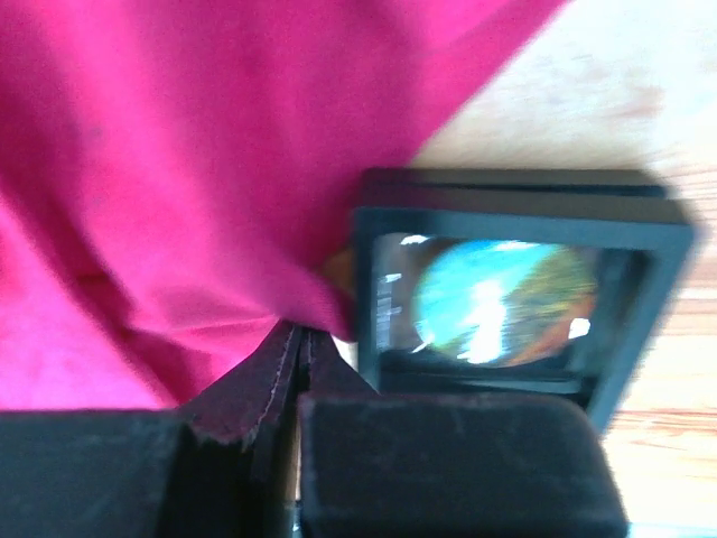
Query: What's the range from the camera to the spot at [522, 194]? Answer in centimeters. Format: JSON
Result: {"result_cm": 10.8}
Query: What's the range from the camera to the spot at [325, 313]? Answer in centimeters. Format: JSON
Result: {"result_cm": 12.6}
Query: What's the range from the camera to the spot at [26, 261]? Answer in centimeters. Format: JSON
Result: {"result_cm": 10.7}
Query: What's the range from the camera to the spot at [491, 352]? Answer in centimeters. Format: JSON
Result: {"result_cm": 13.2}
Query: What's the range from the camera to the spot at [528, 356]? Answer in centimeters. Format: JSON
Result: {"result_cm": 13.2}
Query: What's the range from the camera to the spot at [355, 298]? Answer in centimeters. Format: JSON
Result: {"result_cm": 12.0}
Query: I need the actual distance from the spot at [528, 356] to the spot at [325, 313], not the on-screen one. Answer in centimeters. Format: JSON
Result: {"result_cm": 5.6}
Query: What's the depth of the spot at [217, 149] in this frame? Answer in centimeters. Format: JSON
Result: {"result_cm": 10.3}
